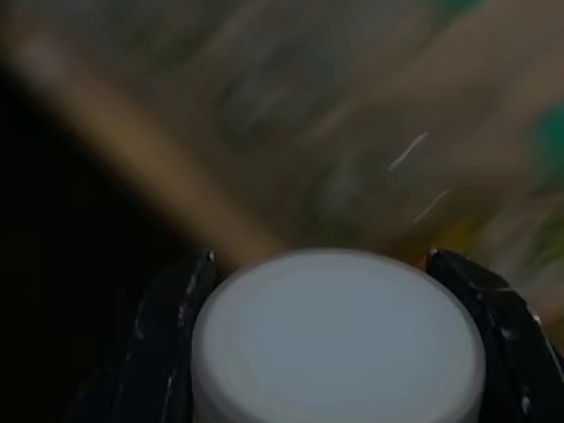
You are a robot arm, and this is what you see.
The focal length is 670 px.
Question: How far is the white cap at column 337, row 373 from me, looking through this camera in centimetres? A rough figure will do. Leave out the unit.
Answer: 7

Question: The spot at column 442, row 334 is how far from the spot at column 187, row 365 in centimetres? A rough figure will do. Leave out the unit.
Answer: 3

Question: What's the distance from my viewpoint to the spot at column 442, row 334 in centimetres? A rough figure will do. Leave out the unit.
Answer: 8

